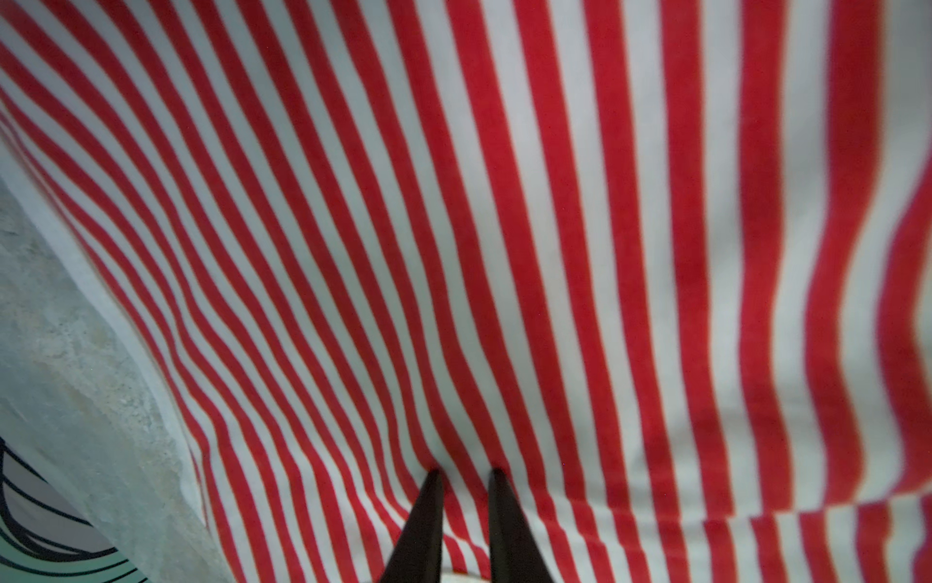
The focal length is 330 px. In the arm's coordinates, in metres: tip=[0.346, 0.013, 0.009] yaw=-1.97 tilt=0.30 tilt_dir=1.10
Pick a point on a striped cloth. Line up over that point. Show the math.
Striped cloth: at (504, 253)
Spot straight below the gripper: (460, 476)
Gap right in the picture ≈ 0.010 m
Gap up in the picture ≈ 0.065 m
Picture right, in the arm's axes = (cos(yaw), sin(yaw)) = (cos(-1.97), sin(-1.97)) = (-0.389, -0.921)
Picture up, in the arm's axes = (-sin(yaw), cos(yaw)) = (0.921, -0.389)
Move = gap right * picture right + gap up * picture up = 0.010 * (-0.389, -0.921) + 0.065 * (0.921, -0.389) = (0.056, -0.034) m
Goal = tip + move = (0.346, 0.013) + (0.056, -0.034) = (0.402, -0.021) m
Distance to move = sqrt(0.056^2 + (-0.034)^2) = 0.066 m
Lined up before the move (within 0.02 m)? 0.066 >= 0.02, so no
